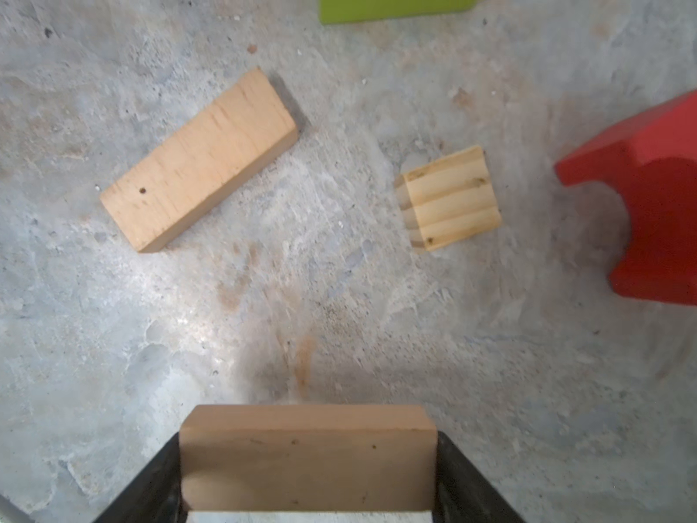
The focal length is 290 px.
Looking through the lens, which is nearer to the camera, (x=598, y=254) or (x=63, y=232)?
(x=63, y=232)

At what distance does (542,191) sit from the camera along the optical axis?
13.7cm

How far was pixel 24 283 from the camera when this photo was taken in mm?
109

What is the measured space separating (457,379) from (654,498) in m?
0.108

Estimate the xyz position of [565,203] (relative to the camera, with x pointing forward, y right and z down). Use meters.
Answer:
(0.138, 0.089, -0.022)

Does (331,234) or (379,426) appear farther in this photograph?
(331,234)

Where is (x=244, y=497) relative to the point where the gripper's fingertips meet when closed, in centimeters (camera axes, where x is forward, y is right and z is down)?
(-1.1, -1.7, 0.9)

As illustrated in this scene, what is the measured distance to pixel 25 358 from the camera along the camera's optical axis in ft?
0.358

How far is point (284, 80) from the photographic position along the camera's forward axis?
12.1cm

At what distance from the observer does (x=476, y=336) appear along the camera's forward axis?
0.136 metres

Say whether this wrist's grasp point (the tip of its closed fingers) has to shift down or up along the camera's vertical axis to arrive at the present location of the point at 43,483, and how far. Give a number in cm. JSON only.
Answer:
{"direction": "down", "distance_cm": 3.9}

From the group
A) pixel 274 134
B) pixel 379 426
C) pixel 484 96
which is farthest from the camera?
pixel 484 96

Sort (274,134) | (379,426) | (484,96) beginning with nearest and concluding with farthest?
(379,426) → (274,134) → (484,96)

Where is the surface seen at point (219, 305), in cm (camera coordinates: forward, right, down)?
(11.9, -5.6, 1.8)

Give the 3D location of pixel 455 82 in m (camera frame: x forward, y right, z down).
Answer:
(0.131, 0.042, -0.068)

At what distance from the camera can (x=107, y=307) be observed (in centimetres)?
11.3

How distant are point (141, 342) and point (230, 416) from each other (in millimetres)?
63

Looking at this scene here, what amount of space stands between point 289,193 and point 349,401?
8.9cm

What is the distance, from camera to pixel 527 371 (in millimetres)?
139

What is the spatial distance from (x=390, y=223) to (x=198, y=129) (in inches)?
3.24

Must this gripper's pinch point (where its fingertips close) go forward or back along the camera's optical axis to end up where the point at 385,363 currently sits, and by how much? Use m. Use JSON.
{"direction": "forward", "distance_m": 0.041}

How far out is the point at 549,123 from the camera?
0.137 m

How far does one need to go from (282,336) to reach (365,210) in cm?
6.2

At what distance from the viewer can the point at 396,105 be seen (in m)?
0.128

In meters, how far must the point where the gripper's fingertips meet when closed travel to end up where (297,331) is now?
0.045
